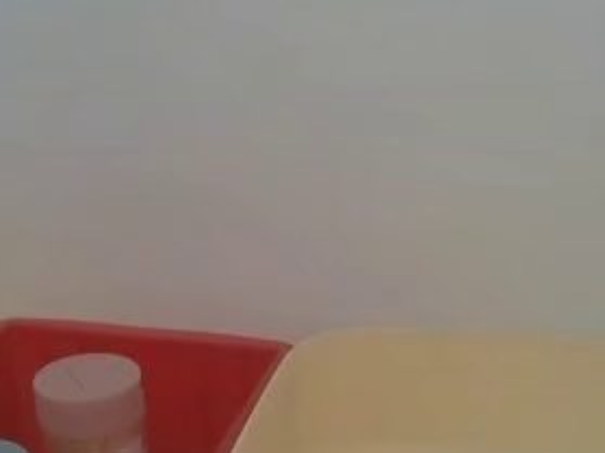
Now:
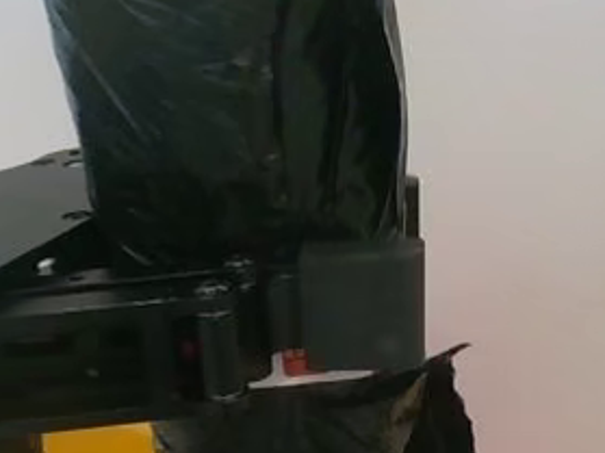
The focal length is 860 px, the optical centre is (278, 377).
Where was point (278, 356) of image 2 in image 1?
moved
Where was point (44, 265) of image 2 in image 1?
moved
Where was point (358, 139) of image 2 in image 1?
moved
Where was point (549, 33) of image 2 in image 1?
out of view
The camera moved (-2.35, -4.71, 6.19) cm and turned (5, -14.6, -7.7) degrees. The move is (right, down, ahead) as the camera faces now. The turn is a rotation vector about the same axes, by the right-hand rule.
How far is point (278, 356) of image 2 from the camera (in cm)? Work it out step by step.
Same point in image 1: it moved, so can't triangulate
Depth by eye ~ 12.5 cm
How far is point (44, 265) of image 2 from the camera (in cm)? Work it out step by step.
Same point in image 1: it moved, so can't triangulate
Depth by eye ~ 13.1 cm
